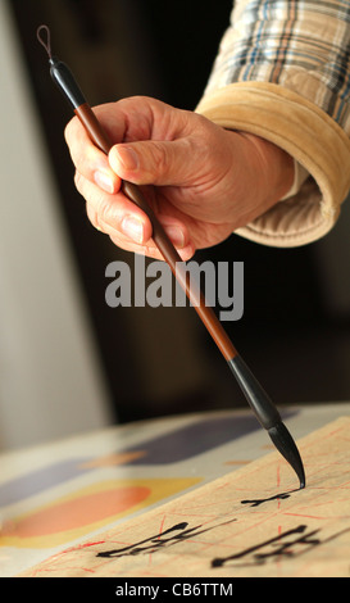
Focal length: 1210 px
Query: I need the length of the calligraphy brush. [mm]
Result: 261
